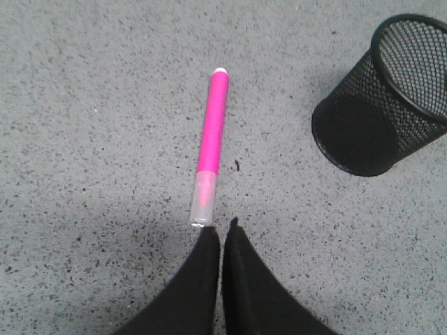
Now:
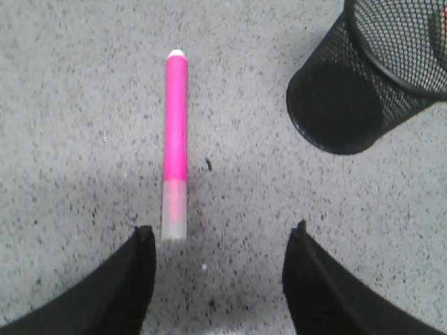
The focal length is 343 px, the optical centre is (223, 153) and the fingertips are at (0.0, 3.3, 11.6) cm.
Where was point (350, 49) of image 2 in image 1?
[373, 80]
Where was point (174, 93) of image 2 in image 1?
[215, 102]
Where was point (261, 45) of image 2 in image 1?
[293, 74]
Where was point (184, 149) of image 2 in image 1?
[218, 148]
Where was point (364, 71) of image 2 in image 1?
[383, 104]
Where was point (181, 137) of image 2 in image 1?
[217, 138]
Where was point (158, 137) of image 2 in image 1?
[196, 136]
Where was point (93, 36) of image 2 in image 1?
[152, 49]
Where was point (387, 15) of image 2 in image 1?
[410, 51]
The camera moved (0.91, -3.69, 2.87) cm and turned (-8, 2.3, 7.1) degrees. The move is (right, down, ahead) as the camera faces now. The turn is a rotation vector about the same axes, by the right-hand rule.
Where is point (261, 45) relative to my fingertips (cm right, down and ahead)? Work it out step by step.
Same point in image 1: (293, 74)
Lens distortion: small
Corrected for the turn = (293, 74) rotated by (8, -2.3, -7.1) degrees = (268, 15)
Parallax in y = 15 - 45 = -30 px
Pixels from centre = 15 - 153 = -138 px
Depth = (focal length · move down - pixels from centre · move ahead) / parallax = (343 · (-3.69) - (-138) · 2.87) / (-30) = (-1265.67 - (-396.06)) / (-30) = -869.61 / (-30) = 29.0 cm
Right of the camera = (x - centre x) · depth / focal length = (261 - 223) · 29.0 / 343 = 3.2 cm
Down from the camera = (y - centre y) · depth / focal length = (45 - 153) · 29.0 / 343 = -9.1 cm
Offset = (right, down, depth) - fingertips = (3.2, -9.1, 29.0) - (0.0, 3.3, 11.6) = (3.2, -12.4, 17.4) cm
Between the fingers? no
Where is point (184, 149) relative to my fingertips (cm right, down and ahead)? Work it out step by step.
Same point in image 1: (218, 148)
Lens distortion: small
Corrected for the turn = (218, 148) rotated by (8, -2.3, -7.1) degrees = (201, 101)
Parallax in y = 101 - 149 = -48 px
Pixels from centre = 101 - 153 = -52 px
Depth = (focal length · move down - pixels from centre · move ahead) / parallax = (343 · (-3.69) - (-52) · 2.87) / (-48) = (-1265.67 - (-149.24)) / (-48) = -1116.43 / (-48) = 23.3 cm
Right of the camera = (x - centre x) · depth / focal length = (184 - 223) · 23.3 / 343 = -2.6 cm
Down from the camera = (y - centre y) · depth / focal length = (149 - 153) · 23.3 / 343 = -0.3 cm
Offset = (right, down, depth) - fingertips = (-2.6, -0.3, 23.3) - (0.0, 3.3, 11.6) = (-2.6, -3.6, 11.7) cm
Between the fingers? no
